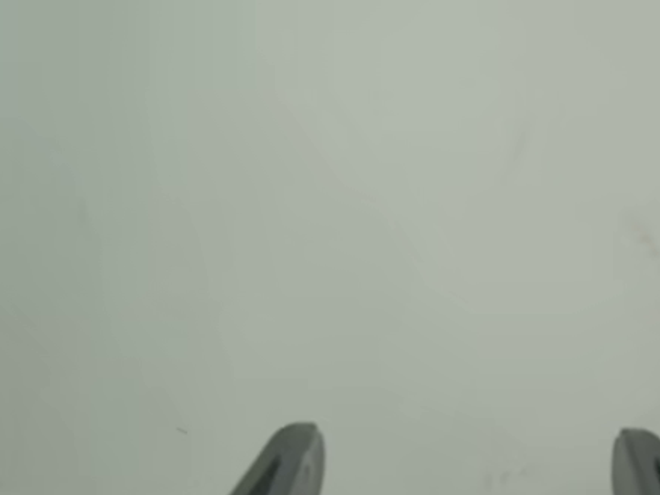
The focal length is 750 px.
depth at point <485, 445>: 0.599 m
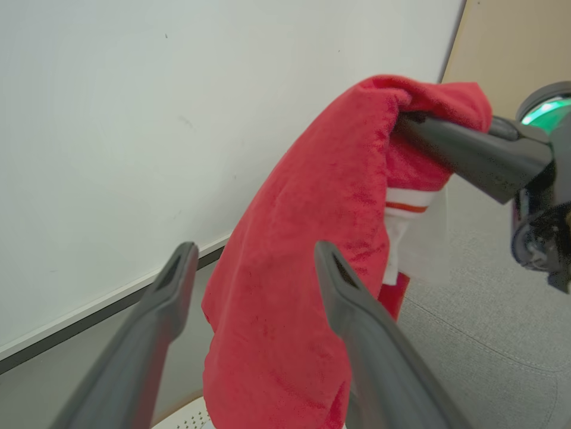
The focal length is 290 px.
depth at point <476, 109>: 0.147 m
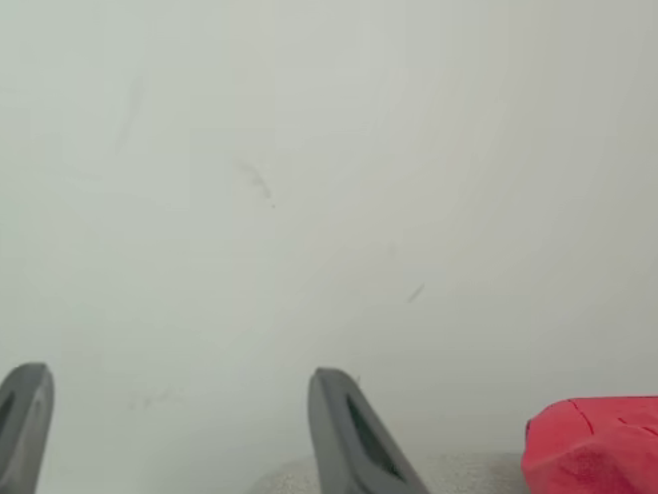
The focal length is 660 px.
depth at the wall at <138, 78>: 0.503 m
